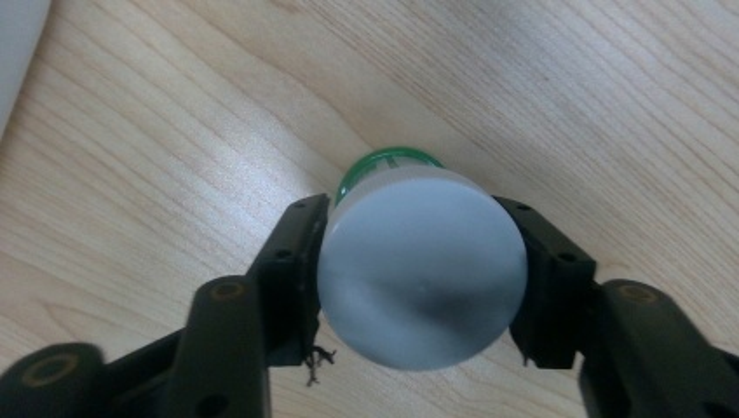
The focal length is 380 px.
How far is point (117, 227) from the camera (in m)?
0.123
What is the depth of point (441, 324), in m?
0.078
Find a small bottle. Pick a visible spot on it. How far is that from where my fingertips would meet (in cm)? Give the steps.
Where the fingertips would meet: at (398, 230), depth: about 11.2 cm
Small bottle: at (422, 269), depth: about 7.6 cm
Forward = object depth - fingertip depth = 7.6 - 11.2 = -3.6 cm
Right of the fingertips: about 0.2 cm
Down from the fingertips: about 0.6 cm
Distance = sqrt(forward^2 + right^2 + down^2) = sqrt((-3.6)^2 + 0.2^2 + 0.6^2) = 3.7 cm
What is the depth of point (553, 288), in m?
0.073
